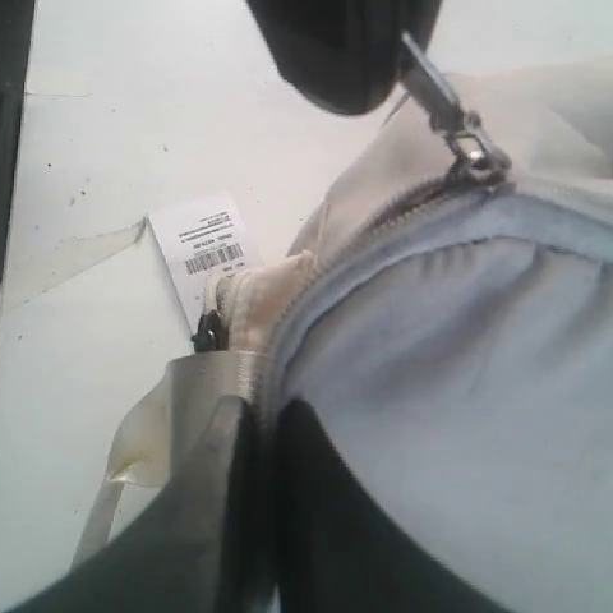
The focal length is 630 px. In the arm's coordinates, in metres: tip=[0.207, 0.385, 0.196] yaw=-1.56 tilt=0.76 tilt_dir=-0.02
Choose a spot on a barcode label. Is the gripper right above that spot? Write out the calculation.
Barcode label: at (201, 249)
Going straight down, the gripper lands at: (240, 508)
Error right in the image ≈ -0.025 m
Error up in the image ≈ 0.127 m
Image right, in the arm's axes = (cos(yaw), sin(yaw)) = (cos(-1.56), sin(-1.56)) = (0.011, -1.000)
Image up, in the arm's axes = (-sin(yaw), cos(yaw)) = (1.000, 0.011)
Move = error right * image right + error up * image up = -0.025 * (0.011, -1.000) + 0.127 * (1.000, 0.011) = (0.127, 0.026) m
Goal = tip + move = (0.207, 0.385) + (0.127, 0.026) = (0.334, 0.411) m
Distance to move = sqrt(0.127^2 + 0.026^2) = 0.130 m
Lined up (within 0.02 m)? 0.130 >= 0.02, so no
